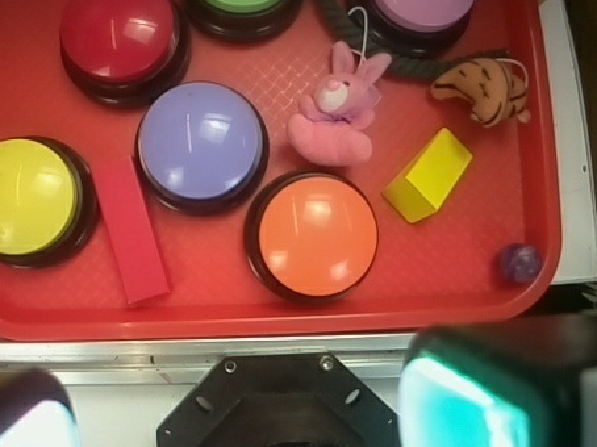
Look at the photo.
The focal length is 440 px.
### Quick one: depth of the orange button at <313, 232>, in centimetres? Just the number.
27

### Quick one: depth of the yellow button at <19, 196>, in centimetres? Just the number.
25

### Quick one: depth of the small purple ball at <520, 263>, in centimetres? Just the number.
30

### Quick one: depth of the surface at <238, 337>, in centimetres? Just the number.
28

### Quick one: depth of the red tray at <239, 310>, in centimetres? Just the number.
28

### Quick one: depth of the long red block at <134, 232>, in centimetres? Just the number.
27

